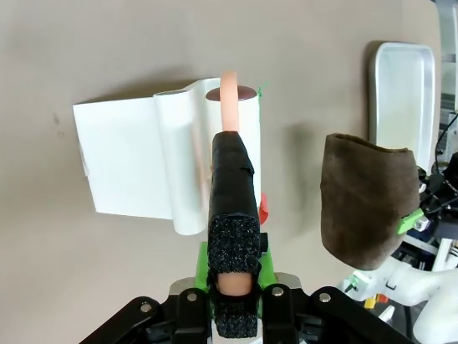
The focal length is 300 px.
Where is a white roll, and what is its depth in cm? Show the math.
Position in the image: (178, 119)
Edge pixels: (165, 165), (205, 159)
Size in the image = √((205 − 165)² + (165 − 159)²) = 40 px
Real size ≈ 2.9 cm
Depth = focal length × real size ÷ size in the image = 300 × 2.9 ÷ 40 = 21.8 cm
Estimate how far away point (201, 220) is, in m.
0.229
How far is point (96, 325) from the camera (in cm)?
30.4
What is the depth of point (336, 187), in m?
0.337
